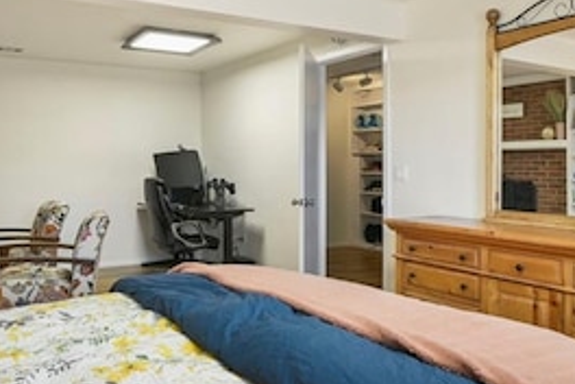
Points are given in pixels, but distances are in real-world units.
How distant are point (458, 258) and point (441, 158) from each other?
921 millimetres

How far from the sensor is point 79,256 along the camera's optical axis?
3.44 meters

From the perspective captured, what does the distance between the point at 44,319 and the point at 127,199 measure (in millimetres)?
4794

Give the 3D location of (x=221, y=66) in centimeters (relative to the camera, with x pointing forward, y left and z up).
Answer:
(629, 79, 146)

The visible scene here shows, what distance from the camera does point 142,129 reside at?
6407 mm

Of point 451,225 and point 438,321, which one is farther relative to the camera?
point 451,225

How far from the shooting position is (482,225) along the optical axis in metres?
3.20

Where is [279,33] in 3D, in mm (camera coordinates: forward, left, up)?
(4827, 91, 1400)

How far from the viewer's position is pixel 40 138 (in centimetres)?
578

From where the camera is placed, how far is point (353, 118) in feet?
26.2

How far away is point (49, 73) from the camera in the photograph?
5782 mm

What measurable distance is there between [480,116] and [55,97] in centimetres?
442

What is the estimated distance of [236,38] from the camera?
4914 millimetres

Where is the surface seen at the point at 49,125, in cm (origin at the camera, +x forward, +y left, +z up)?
(582, 263, 74)

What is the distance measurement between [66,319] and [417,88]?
2973mm

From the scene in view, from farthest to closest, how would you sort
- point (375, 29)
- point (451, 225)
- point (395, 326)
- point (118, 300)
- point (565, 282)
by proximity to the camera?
1. point (375, 29)
2. point (451, 225)
3. point (565, 282)
4. point (118, 300)
5. point (395, 326)

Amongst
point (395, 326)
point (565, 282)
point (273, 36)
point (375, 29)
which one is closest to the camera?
point (395, 326)

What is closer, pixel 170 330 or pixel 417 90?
pixel 170 330

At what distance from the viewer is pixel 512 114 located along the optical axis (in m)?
3.35

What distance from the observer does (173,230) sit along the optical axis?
211 inches

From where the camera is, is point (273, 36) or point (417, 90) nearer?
point (417, 90)

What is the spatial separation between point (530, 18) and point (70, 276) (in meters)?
3.16

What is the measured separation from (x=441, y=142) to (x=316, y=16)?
1177 mm
